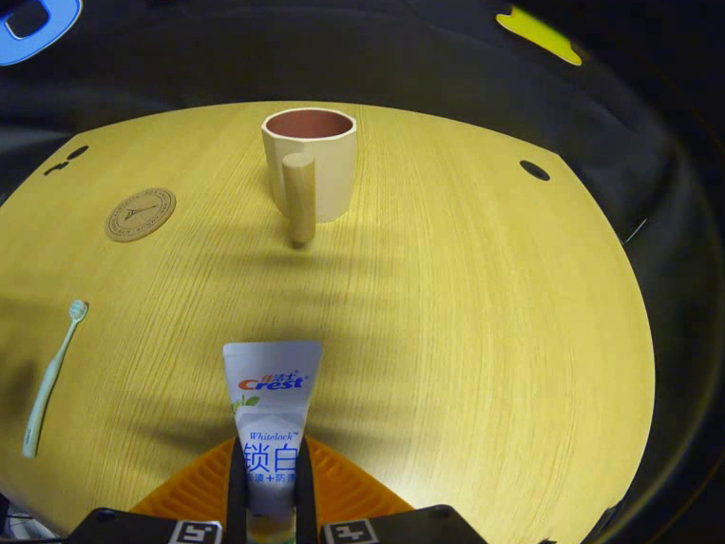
[request] Okay, the spot at pixel (x=417, y=316) versus the spot at pixel (x=385, y=480): which one's closer to the camera?
[reply] spot at pixel (x=385, y=480)
[request] How much further from the lens than the spot at pixel (x=361, y=364) is the spot at pixel (x=41, y=209) in metres? Just the number.
[reply] 0.070
[request] hey which is further back, the spot at pixel (x=418, y=302) or the spot at pixel (x=383, y=177)
[reply] spot at pixel (x=383, y=177)
[request] How far off is the spot at pixel (x=270, y=226) from whoever took this picture in metres? Just the number.
[reply] 0.282
[request] The spot at pixel (x=383, y=177) from the spot at pixel (x=361, y=364), distance in metres? Just the number.
[reply] 0.243
